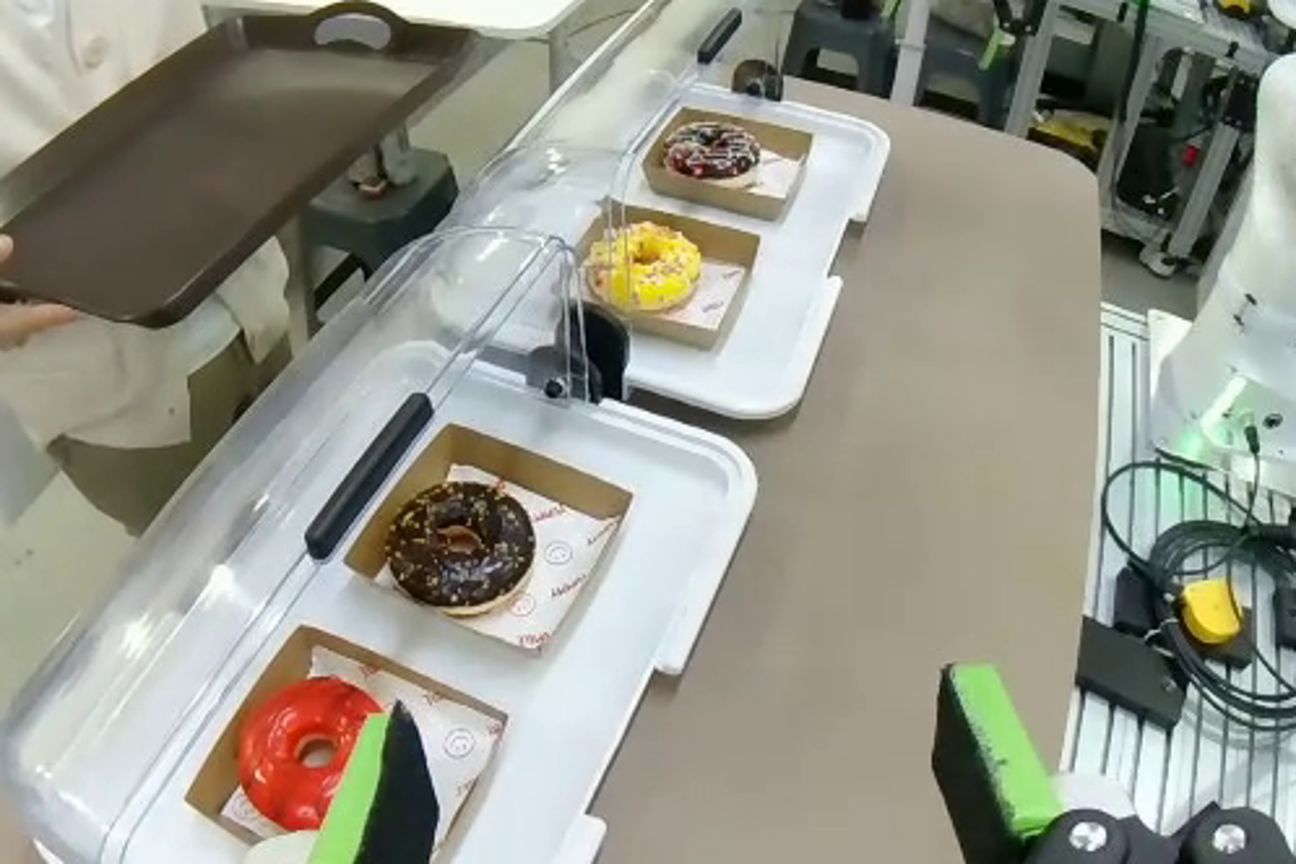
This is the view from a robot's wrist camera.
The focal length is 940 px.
**Question:** Quick one: is the chocolate donut at x=461, y=542 under 20cm wide? Reply YES or NO.
**Answer:** YES

**Question:** For my depth test, please say which of the chocolate donut at x=461, y=542 and the dark sprinkled donut at x=706, y=152 is the farther object.
**Answer:** dark sprinkled donut

